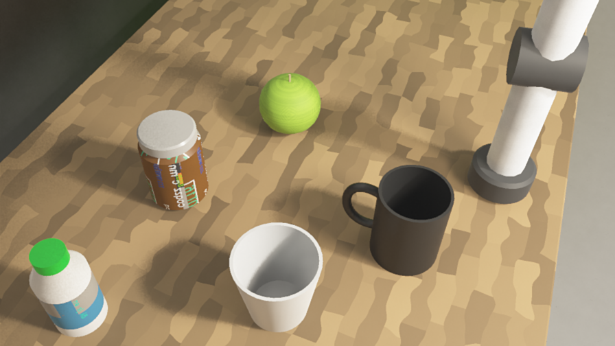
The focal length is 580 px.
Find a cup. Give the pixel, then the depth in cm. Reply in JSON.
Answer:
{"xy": [276, 274], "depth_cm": 58.6}

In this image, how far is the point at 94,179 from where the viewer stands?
685 millimetres

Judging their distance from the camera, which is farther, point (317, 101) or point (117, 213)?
point (317, 101)

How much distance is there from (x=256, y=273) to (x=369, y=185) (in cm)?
14.2

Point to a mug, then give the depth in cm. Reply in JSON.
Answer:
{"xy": [399, 233], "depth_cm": 55.4}

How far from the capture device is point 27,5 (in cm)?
77.7

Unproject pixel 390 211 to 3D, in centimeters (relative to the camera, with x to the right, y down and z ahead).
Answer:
(7.7, 3.6, 54.2)

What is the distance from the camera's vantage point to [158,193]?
0.63m

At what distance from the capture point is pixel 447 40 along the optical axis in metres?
0.88

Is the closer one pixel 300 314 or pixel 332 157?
pixel 300 314

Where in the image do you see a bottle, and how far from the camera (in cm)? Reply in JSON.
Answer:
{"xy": [66, 288], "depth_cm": 50.0}

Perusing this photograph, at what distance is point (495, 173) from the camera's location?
0.65 meters

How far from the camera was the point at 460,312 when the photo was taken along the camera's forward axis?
1.887ft

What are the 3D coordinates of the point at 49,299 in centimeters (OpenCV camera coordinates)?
(-22.3, 10.9, 50.1)

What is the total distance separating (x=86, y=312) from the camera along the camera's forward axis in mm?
532

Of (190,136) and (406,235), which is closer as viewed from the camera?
(406,235)

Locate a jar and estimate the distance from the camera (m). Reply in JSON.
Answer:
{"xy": [172, 159], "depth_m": 0.594}

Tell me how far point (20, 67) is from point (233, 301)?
47.2 centimetres

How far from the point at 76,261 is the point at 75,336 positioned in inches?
3.55

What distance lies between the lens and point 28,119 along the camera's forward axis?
2.751ft

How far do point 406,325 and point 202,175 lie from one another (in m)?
0.27
